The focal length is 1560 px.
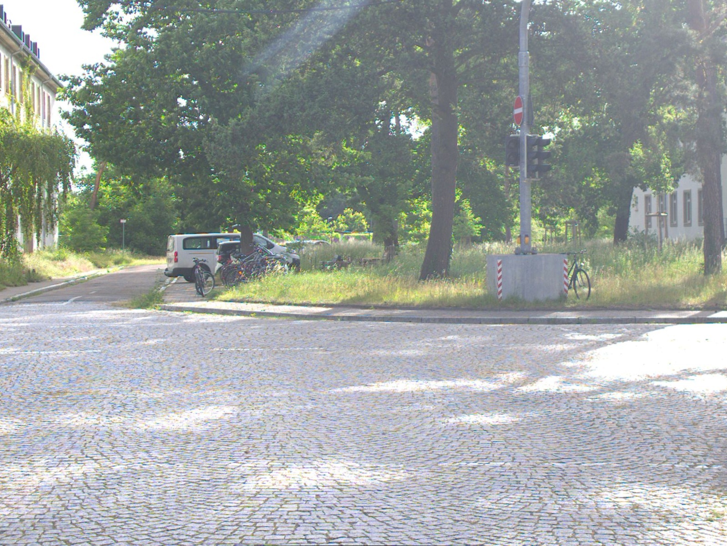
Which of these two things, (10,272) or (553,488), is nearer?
(553,488)

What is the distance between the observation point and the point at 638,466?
10.6m

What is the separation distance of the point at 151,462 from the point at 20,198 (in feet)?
168

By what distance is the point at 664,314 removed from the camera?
2893 centimetres

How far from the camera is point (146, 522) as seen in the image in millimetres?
8130

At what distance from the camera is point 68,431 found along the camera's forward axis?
12.1m

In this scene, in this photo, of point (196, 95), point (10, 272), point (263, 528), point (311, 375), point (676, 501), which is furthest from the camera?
point (10, 272)

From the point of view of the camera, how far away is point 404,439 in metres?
11.6

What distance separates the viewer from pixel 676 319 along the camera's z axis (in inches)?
1110

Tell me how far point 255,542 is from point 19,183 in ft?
180

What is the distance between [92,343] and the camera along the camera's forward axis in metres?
22.3

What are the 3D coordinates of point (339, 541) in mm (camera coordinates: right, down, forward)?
(-121, 1323, 7743)

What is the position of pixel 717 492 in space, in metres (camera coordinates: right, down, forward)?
(2.17, 1.34, 9.59)

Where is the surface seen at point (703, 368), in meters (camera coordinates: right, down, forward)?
(3.93, 1.09, 18.06)

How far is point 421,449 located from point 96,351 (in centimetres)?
1045

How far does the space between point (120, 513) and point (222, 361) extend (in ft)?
34.3

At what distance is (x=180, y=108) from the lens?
170 feet

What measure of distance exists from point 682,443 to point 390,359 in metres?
7.88

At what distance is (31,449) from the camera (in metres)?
11.1

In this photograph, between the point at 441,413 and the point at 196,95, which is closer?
the point at 441,413

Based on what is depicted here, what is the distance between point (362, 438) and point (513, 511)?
125 inches

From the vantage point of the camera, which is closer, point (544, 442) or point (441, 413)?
point (544, 442)

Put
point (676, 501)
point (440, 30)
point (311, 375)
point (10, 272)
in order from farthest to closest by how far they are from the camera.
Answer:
1. point (10, 272)
2. point (440, 30)
3. point (311, 375)
4. point (676, 501)
